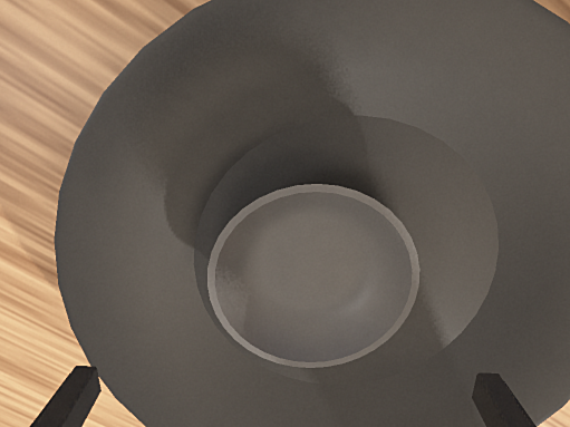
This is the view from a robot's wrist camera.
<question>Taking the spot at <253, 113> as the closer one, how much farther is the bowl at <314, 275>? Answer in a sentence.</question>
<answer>With the spot at <253, 113> set to zero depth, the bowl at <314, 275> sits at 3 centimeters.</answer>
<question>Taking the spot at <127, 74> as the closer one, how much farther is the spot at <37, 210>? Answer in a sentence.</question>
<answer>With the spot at <127, 74> set to zero depth, the spot at <37, 210> sits at 4 centimeters.</answer>
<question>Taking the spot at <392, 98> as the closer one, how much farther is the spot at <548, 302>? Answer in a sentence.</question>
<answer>With the spot at <392, 98> set to zero depth, the spot at <548, 302> sits at 3 centimeters.</answer>
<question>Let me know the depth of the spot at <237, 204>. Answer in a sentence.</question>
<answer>The distance from the camera to the spot at <237, 204> is 18 centimeters.</answer>
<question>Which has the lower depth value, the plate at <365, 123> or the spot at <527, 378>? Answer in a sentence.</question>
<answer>For the plate at <365, 123> versus the spot at <527, 378>, closer to the camera is the plate at <365, 123>.</answer>
